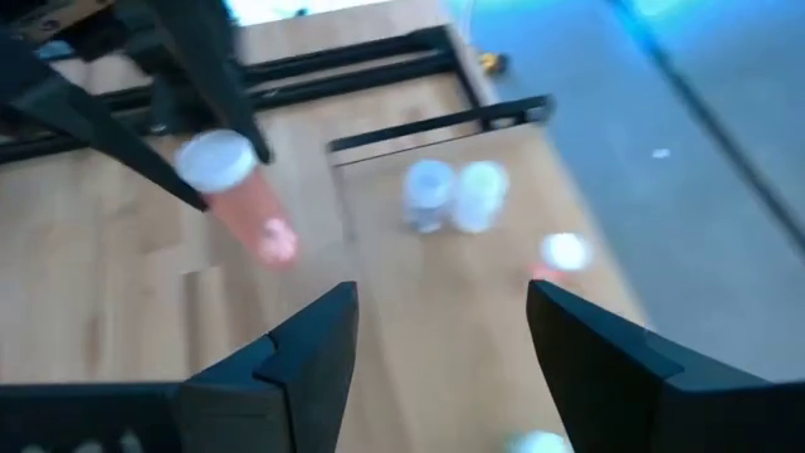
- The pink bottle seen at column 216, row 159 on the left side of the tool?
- yep
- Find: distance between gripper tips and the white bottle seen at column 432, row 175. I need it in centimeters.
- 19.0 cm
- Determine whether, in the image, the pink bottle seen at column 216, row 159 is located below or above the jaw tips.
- above
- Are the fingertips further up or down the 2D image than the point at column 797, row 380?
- up
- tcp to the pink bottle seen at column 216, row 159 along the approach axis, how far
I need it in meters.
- 0.053 m
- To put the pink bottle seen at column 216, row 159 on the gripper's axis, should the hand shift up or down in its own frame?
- up
